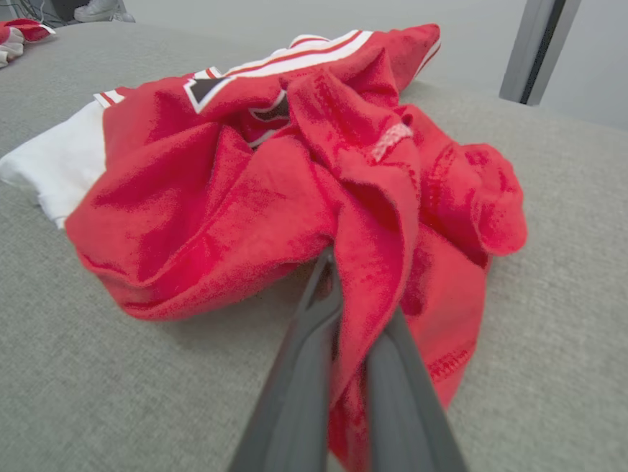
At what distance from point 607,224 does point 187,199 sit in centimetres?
20.1

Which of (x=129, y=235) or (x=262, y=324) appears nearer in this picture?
(x=129, y=235)

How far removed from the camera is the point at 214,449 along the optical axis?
0.115m

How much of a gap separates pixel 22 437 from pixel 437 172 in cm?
16.8

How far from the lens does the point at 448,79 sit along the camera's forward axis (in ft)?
1.819

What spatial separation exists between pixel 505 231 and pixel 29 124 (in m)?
0.320

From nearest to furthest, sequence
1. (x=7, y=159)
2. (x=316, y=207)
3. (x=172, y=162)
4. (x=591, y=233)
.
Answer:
(x=316, y=207) < (x=172, y=162) < (x=591, y=233) < (x=7, y=159)

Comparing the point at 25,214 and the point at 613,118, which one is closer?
the point at 25,214

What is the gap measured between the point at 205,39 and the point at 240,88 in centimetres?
33.2

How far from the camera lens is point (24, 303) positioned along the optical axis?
160 millimetres

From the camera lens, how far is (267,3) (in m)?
0.678

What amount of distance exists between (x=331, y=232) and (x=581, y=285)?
11.9cm

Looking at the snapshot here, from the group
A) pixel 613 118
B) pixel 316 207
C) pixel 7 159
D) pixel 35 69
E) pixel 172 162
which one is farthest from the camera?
pixel 613 118

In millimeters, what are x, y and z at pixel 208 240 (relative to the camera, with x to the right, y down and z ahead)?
(-35, 1, 123)

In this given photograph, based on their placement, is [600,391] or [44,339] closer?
[600,391]

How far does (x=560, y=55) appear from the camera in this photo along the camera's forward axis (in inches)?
17.51

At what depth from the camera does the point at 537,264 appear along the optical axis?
0.487 ft

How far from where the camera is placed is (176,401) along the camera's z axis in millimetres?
126

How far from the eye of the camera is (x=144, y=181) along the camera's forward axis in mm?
126

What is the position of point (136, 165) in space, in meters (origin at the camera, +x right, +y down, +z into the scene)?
(-0.060, -0.024, 0.125)

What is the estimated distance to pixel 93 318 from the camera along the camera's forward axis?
5.94 inches

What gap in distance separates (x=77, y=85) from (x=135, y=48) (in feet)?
0.349

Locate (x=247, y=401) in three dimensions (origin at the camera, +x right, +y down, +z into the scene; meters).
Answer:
(-0.023, 0.057, 0.123)
